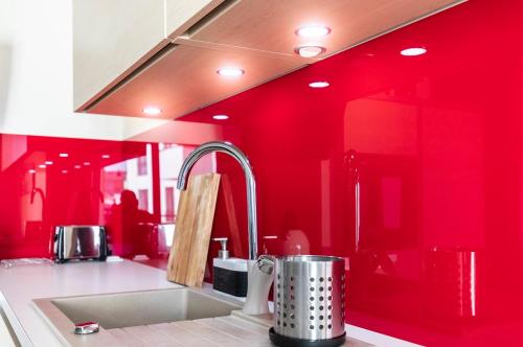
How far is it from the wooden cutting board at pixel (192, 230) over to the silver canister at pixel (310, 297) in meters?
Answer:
about 0.94 metres
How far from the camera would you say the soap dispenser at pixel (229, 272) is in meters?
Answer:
about 2.26 metres
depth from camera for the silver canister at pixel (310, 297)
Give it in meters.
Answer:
about 1.70 metres
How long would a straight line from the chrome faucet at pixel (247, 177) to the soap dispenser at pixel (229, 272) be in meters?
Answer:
about 0.34 metres
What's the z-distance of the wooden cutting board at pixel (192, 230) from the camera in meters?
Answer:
about 2.58 metres
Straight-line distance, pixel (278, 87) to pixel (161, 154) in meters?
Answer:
about 0.94 metres
